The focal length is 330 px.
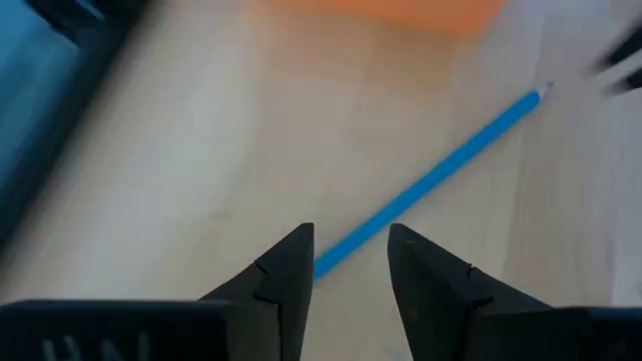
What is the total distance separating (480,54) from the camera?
18.6cm

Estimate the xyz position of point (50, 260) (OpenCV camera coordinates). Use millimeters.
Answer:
(-141, 39, 166)

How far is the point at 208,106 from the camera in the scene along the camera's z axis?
0.188m

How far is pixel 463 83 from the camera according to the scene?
181 mm

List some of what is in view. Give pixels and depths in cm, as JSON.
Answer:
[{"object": "long blue pencil", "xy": [442, 171], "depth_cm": 16.6}]

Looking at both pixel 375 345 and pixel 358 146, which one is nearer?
pixel 375 345

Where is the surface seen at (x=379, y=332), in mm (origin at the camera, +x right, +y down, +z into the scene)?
(25, 67, 146)

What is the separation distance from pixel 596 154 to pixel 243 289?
0.615 feet

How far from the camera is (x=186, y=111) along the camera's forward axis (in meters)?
0.188

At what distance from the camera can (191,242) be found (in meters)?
0.164

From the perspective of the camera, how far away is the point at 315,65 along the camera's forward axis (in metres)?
0.192

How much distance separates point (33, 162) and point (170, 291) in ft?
0.341

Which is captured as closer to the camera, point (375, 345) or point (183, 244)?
point (375, 345)

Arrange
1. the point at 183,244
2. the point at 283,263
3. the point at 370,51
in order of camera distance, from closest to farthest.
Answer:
1. the point at 283,263
2. the point at 183,244
3. the point at 370,51

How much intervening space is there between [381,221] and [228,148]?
3.60 inches

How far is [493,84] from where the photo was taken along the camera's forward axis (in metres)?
0.180

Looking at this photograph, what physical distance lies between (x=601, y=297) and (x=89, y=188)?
25.9 cm

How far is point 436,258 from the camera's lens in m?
0.077
